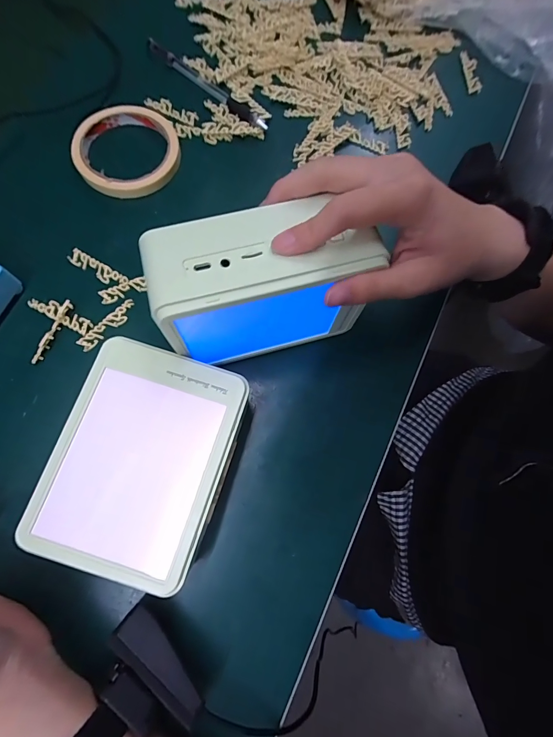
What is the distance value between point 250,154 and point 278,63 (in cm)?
11.0

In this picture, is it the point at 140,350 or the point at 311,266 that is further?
the point at 140,350

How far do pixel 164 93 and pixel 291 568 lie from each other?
1.466ft

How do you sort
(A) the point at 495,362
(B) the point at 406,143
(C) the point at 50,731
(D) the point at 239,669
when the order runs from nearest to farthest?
(C) the point at 50,731
(D) the point at 239,669
(B) the point at 406,143
(A) the point at 495,362

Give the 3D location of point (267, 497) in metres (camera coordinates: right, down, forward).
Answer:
(-0.007, 0.099, 0.259)

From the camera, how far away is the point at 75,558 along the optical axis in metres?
0.195

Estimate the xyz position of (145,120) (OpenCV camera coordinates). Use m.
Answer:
(-0.125, -0.235, 0.339)

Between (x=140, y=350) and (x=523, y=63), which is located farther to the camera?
(x=523, y=63)

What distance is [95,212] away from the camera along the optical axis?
317 millimetres

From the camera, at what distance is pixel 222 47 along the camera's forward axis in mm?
377

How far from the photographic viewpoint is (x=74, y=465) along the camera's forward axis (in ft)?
0.704

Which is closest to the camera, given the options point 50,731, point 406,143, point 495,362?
point 50,731

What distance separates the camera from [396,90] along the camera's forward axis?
36.5cm

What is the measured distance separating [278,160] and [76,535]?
35.4cm

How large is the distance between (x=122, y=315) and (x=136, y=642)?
0.763 feet

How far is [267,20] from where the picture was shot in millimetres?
382

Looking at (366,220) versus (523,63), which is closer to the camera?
(366,220)

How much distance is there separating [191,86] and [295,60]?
0.108 m

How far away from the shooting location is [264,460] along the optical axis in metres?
0.265

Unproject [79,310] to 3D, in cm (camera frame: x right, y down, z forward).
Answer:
(-16.5, -4.7, 28.9)

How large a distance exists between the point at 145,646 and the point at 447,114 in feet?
1.723

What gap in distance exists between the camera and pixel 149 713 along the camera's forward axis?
183 millimetres

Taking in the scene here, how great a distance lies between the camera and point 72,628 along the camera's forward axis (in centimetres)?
23.2
